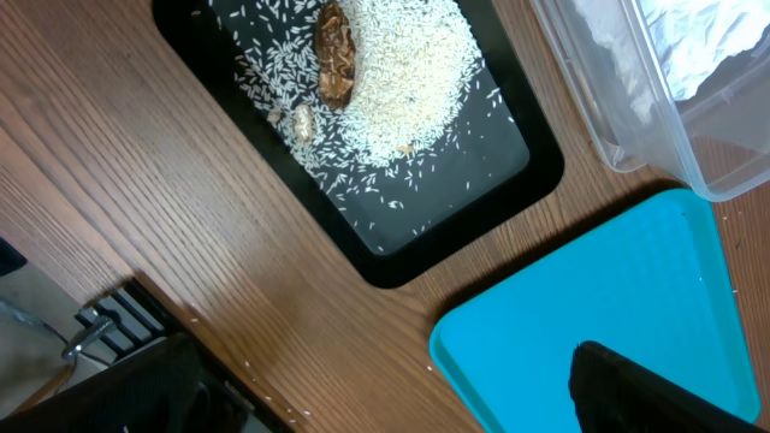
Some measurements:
- Pick whichever of the large teal tray at (629, 290) and the black tray at (509, 162) is closer to the fingertips.
= black tray
